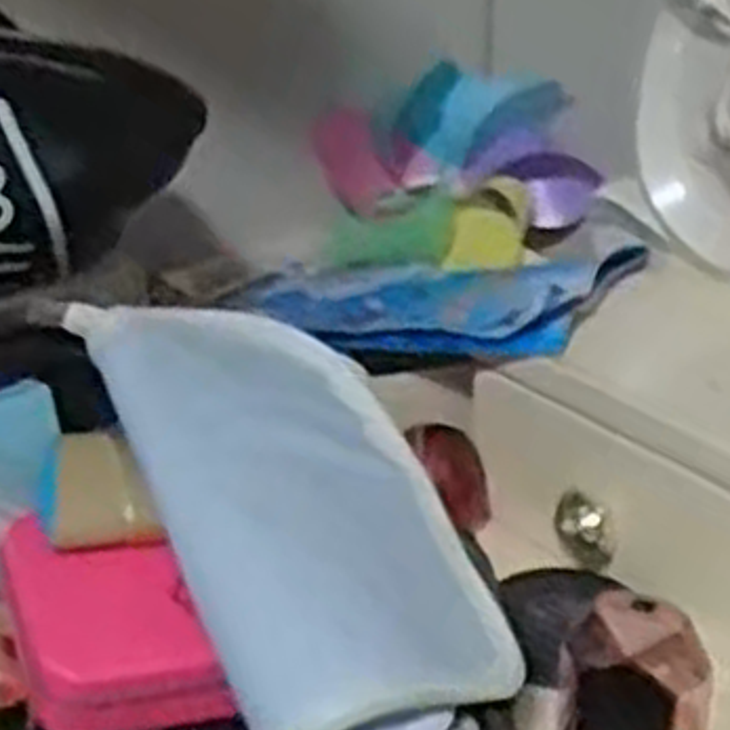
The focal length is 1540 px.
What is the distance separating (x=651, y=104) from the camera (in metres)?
0.73

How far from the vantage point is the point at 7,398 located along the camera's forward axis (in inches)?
23.49

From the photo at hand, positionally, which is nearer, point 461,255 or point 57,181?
point 57,181

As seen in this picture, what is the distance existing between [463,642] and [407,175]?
0.43 metres

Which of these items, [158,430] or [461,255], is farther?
[461,255]

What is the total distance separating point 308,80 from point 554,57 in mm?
174

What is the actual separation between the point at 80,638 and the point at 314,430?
0.11 m

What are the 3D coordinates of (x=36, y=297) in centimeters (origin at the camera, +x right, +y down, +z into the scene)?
(-13.3, -2.7, 62.6)

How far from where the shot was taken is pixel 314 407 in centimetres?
57.1

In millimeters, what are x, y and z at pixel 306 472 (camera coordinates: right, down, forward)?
(-21, 38, 543)

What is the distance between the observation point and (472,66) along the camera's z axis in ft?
2.90

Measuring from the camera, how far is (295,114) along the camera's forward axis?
82.7 centimetres

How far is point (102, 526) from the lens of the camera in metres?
0.55

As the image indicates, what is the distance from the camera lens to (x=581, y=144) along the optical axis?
94.2cm

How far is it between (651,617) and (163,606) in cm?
19.7

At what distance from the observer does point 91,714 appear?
0.52 metres

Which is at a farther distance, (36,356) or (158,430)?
(36,356)

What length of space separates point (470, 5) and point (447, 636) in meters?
0.48

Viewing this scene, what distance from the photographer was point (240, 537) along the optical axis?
51.9 centimetres

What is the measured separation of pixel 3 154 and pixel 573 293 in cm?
25.9

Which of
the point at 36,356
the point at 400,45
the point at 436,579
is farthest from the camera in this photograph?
the point at 400,45

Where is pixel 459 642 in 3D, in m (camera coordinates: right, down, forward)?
(0.031, 0.090, 0.502)

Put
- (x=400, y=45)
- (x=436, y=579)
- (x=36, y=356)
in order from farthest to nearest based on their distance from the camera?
1. (x=400, y=45)
2. (x=36, y=356)
3. (x=436, y=579)
